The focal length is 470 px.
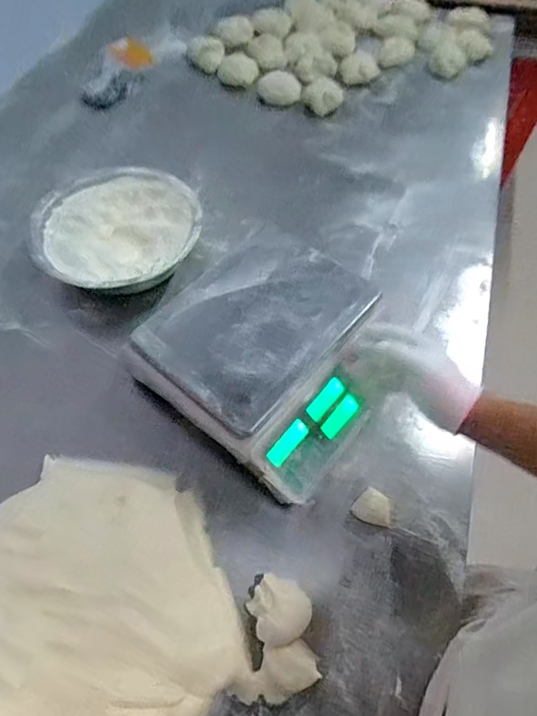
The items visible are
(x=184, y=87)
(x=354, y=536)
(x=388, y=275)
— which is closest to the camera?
(x=354, y=536)

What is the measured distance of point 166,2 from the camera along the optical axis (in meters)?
1.353

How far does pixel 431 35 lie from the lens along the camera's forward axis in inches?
53.52

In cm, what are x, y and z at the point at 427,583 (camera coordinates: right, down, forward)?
(20.1, 28.5, 58.9)

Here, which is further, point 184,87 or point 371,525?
point 184,87

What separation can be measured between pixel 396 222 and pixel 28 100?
93.5 cm

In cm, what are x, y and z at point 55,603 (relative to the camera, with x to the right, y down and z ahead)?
(-23.8, 27.4, 51.9)

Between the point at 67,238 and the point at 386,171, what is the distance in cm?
78.5

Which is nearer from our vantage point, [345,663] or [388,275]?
[345,663]

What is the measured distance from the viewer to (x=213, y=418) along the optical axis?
0.598 metres

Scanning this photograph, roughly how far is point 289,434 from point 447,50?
1352 mm

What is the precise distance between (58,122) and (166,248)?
66.1 centimetres

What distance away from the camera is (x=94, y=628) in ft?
1.669

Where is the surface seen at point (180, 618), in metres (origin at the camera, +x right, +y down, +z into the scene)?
(-0.102, 0.301, 0.538)

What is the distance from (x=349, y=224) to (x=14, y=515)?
732mm

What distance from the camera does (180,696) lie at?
50.8 cm

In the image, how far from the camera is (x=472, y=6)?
1.384 metres

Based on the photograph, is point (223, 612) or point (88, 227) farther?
point (88, 227)

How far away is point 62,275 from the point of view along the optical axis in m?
0.757

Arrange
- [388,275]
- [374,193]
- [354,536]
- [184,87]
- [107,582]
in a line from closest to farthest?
[107,582], [354,536], [388,275], [374,193], [184,87]

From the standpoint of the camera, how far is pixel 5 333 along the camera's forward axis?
783mm

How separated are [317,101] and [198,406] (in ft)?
3.245

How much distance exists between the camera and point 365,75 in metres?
1.287
